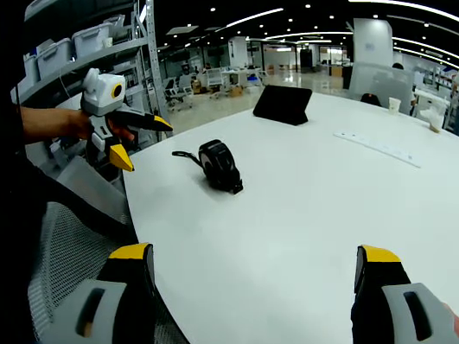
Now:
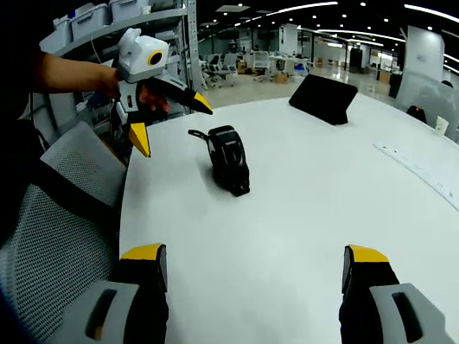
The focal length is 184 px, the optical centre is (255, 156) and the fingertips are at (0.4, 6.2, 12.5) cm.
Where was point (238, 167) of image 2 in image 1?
[230, 171]
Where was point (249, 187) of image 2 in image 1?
[242, 186]
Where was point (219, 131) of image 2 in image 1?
[210, 145]
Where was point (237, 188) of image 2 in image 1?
[233, 188]
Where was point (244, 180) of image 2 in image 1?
[237, 180]
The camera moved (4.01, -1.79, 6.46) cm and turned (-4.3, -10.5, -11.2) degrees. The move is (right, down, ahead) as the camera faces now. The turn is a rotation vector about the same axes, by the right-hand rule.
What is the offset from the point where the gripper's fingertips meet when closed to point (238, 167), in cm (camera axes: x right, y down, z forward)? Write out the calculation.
Same point in image 1: (230, 171)
Lens distortion: small
Without the rotation = (230, 171) rotated by (4.3, 10.5, 11.2) degrees = (263, 155)
Shift in x = 263 - 238 = 25 px
Pixels from centre = 263 - 255 = 8 px
Depth = (focal length × move right - pixels from centre × move ahead) / shift = (184 × 4.01 - 8 × 6.46) / 25 = (737.84 - 51.68) / 25 = 686.16 / 25 = 27.4 cm
Right of the camera = (x - centre x) × depth / focal length = (238 - 255) × 27.4 / 184 = -2.5 cm
Down from the camera = (y - centre y) × depth / focal length = (167 - 156) × 27.4 / 184 = 1.6 cm
From the fingertips = (right, down, depth) - fingertips = (-2.5, 1.6, 27.4) - (0.4, 6.2, 12.5) = (-2.9, -4.6, 14.9) cm
Between the fingers? no
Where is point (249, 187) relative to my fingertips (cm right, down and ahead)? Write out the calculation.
Same point in image 1: (242, 186)
Lens distortion: small
Without the rotation = (242, 186) rotated by (4.3, 10.5, 11.2) degrees = (271, 172)
Shift in x = 271 - 249 = 22 px
Pixels from centre = 271 - 255 = 16 px
Depth = (focal length × move right - pixels from centre × move ahead) / shift = (184 × 4.01 - 16 × 6.46) / 22 = (737.84 - 103.36) / 22 = 634.48 / 22 = 28.8 cm
Right of the camera = (x - centre x) × depth / focal length = (249 - 255) × 28.8 / 184 = -0.9 cm
Down from the camera = (y - centre y) × depth / focal length = (187 - 156) × 28.8 / 184 = 4.9 cm
From the fingertips = (right, down, depth) - fingertips = (-0.9, 4.9, 28.8) - (0.4, 6.2, 12.5) = (-1.3, -1.3, 16.3) cm
Between the fingers? no
